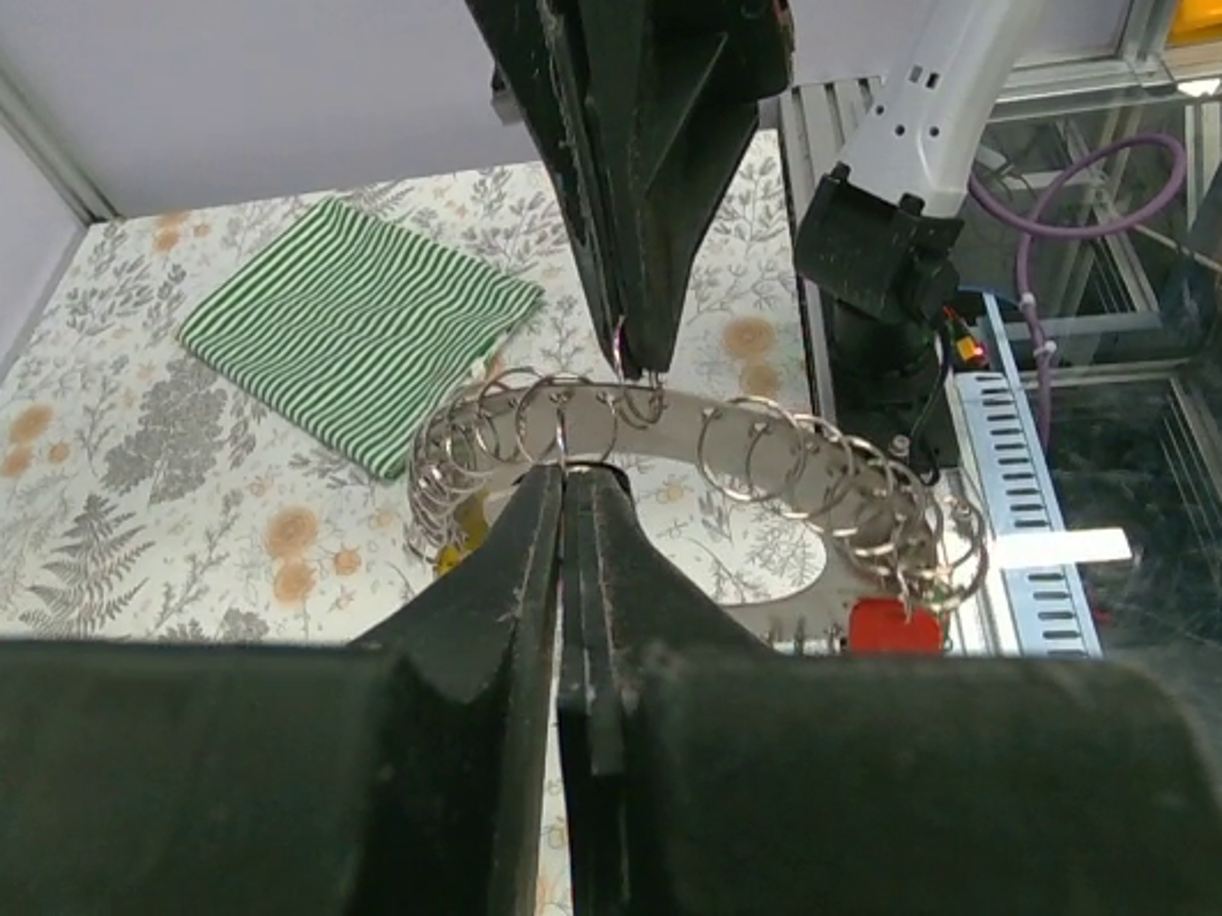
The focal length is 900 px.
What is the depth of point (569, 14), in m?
0.174
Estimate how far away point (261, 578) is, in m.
0.615
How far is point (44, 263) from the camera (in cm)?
90.2
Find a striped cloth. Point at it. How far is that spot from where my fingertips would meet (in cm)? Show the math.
Where the fingertips would meet: pixel (557, 487), depth ≈ 14.9 cm
Striped cloth: pixel (353, 323), depth ≈ 73.8 cm
Forward = object depth - fingertip depth = 73.8 - 14.9 = 58.9 cm
Right of the fingertips ≈ -18.4 cm
Down from the fingertips ≈ -6.2 cm
Straight-line distance = √(forward² + right² + down²) = √(58.9² + (-18.4)² + (-6.2)²) = 62.0 cm
